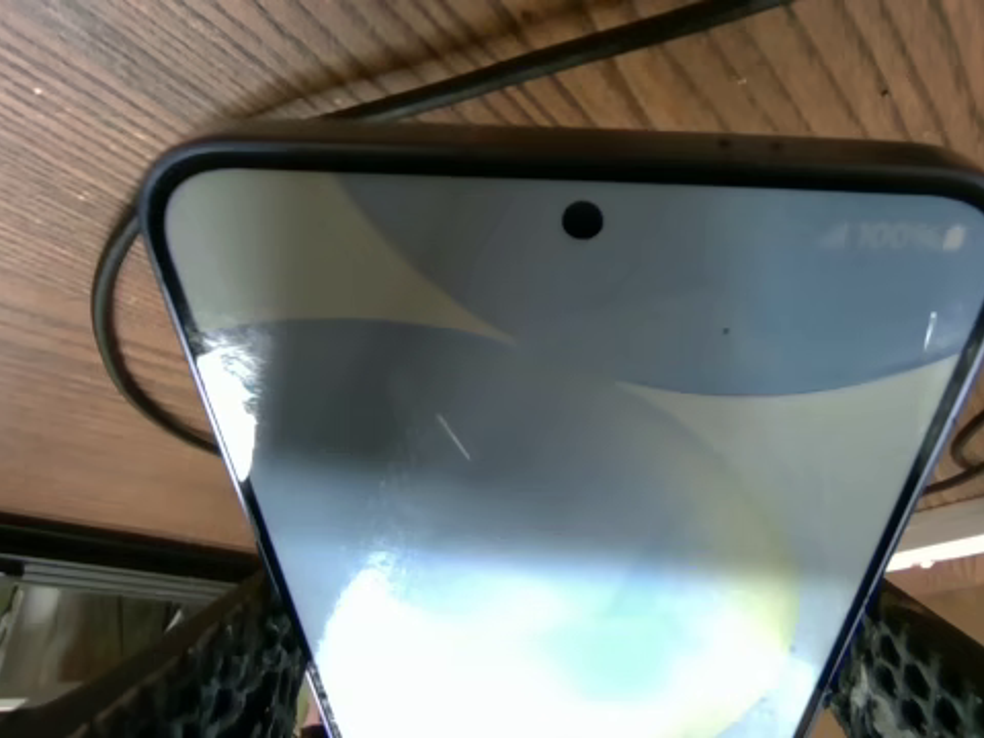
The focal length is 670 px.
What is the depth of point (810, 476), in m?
0.073
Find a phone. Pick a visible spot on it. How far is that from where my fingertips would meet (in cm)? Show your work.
Where the fingertips would meet: at (577, 606), depth ≈ 9.5 cm
Phone: at (585, 355), depth ≈ 6.5 cm
Ahead = object depth - fingertip depth = 6.5 - 9.5 = -3.0 cm
Right of the fingertips ≈ 0.1 cm
Down from the fingertips ≈ -3.5 cm
Distance = sqrt(ahead^2 + right^2 + down^2) = sqrt((-3.0)^2 + 0.1^2 + (-3.5)^2) = 4.6 cm
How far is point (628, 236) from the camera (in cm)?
5.9
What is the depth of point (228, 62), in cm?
12.6
